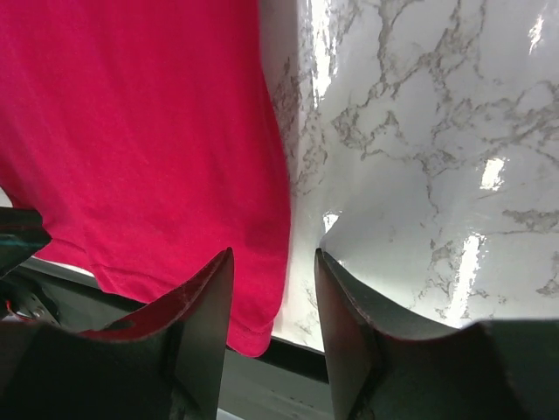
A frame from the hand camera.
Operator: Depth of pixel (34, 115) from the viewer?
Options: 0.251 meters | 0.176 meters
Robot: 0.176 meters
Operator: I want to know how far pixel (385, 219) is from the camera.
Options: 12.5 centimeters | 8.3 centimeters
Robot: 12.5 centimeters
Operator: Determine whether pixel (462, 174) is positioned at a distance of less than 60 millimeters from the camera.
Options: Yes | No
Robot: No
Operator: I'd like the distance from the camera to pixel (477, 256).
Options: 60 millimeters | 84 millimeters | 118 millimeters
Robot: 118 millimeters
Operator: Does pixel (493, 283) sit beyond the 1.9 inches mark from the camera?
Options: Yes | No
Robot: Yes
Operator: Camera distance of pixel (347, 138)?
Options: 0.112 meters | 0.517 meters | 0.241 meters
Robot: 0.112 meters
